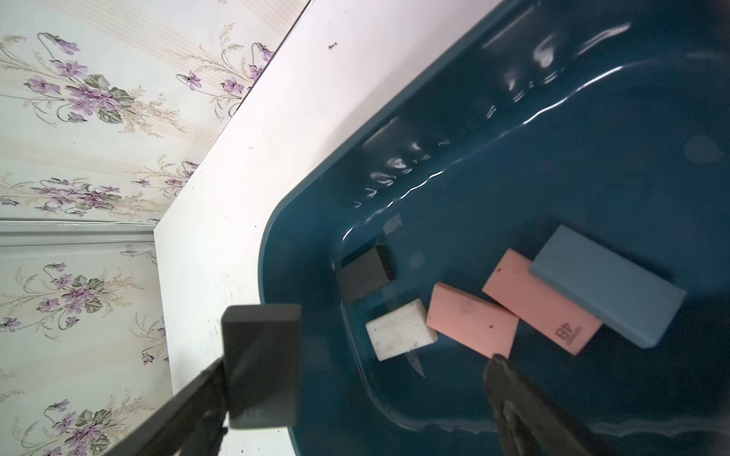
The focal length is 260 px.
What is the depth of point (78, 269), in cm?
47.6
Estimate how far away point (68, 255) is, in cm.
47.2
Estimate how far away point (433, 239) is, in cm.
16.0
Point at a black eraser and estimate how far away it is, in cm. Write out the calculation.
Location: (262, 330)
Edges: (260, 305), (265, 427)
Span in the image = √((265 - 260)² + (427 - 305)²) = 122 px
Physical span ≈ 3.9 cm
Distance = focal length · physical span / span in the image = 260 · 3.9 / 122 = 8.3 cm
